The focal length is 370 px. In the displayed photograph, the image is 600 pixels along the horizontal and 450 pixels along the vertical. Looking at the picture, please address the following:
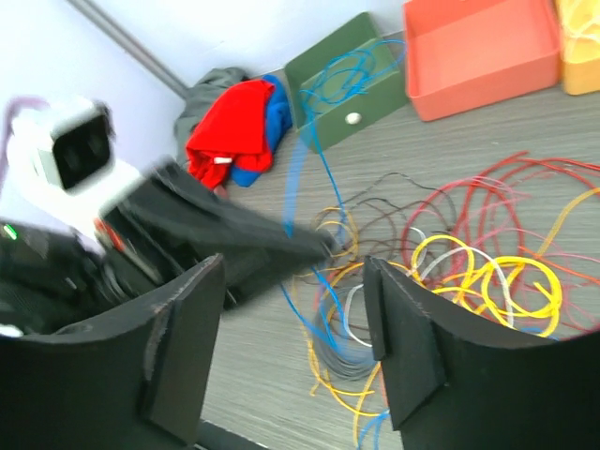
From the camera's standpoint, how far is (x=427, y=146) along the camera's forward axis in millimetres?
530

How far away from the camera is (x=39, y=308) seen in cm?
24.7

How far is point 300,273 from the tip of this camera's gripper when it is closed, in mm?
73

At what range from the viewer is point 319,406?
46.2 centimetres

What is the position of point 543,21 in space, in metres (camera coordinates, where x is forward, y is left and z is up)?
(0.508, -0.338, 0.284)

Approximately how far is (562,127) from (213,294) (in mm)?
486

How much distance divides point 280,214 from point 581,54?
0.468m

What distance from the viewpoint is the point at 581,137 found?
0.423 metres

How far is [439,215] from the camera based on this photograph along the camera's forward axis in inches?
18.80

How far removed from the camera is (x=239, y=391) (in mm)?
534

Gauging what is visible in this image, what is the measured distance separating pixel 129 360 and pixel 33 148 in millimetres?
179

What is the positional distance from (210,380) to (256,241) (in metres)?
0.444

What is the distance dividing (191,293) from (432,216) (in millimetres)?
430

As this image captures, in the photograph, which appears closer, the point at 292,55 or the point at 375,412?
the point at 375,412

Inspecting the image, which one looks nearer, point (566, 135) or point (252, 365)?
point (566, 135)

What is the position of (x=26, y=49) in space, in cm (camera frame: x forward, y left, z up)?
(67.6, 51.1, 32.6)

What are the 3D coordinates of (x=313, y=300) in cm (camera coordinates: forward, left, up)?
(52.9, -1.7, -10.9)

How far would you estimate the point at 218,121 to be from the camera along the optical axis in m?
0.687

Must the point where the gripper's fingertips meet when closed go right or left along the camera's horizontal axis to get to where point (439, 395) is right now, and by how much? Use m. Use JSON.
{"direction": "right", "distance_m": 0.032}

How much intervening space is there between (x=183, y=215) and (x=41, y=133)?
8.2cm

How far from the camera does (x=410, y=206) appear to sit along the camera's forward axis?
0.506 meters

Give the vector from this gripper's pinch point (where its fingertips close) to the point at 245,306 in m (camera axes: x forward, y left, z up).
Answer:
(0.086, 0.033, -0.034)

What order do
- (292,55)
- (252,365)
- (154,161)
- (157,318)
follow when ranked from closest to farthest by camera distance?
1. (157,318)
2. (252,365)
3. (292,55)
4. (154,161)

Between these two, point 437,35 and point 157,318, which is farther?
point 437,35

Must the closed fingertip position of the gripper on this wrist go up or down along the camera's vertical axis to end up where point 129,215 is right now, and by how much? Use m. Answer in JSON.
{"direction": "up", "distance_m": 0.023}

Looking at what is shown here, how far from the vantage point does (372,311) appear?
0.141 meters

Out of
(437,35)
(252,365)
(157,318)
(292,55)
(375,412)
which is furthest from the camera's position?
(292,55)
